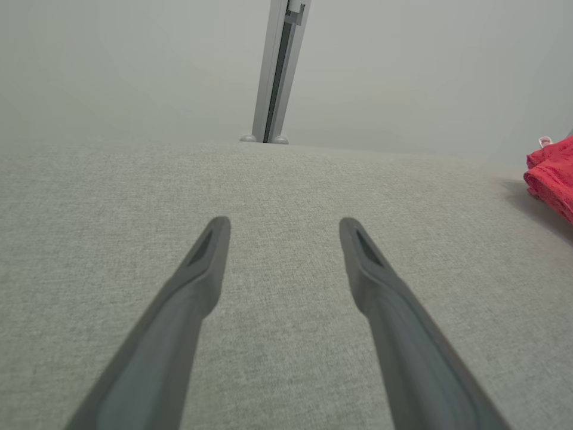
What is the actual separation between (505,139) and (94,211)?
106.8 centimetres

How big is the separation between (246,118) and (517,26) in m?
0.68

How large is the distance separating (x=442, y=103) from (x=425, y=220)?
2.003 ft

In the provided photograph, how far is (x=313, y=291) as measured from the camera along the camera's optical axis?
7.17 inches

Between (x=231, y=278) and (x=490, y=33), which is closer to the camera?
(x=231, y=278)

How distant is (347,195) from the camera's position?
27.9cm

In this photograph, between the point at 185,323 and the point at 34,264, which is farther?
the point at 34,264

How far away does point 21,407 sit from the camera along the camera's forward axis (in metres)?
0.11

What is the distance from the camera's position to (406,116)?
731mm

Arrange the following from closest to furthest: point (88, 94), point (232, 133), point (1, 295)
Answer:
1. point (1, 295)
2. point (88, 94)
3. point (232, 133)

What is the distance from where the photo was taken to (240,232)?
21.0 centimetres

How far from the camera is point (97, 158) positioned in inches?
10.42

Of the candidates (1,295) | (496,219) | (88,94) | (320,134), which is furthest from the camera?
(320,134)

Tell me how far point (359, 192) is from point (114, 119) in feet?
1.65

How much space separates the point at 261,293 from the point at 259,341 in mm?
29

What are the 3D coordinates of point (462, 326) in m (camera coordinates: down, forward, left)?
(0.071, 0.183, -0.112)

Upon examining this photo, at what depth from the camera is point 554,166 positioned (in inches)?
12.56

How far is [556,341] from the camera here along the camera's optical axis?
0.620ft

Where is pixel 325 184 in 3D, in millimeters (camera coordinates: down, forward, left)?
(-31, 291, -39)

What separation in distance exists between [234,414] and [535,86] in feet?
3.47

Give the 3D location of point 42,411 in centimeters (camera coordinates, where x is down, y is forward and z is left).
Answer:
(7.8, 11.4, 9.7)

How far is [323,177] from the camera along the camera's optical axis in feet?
1.00

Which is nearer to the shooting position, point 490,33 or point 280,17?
point 280,17
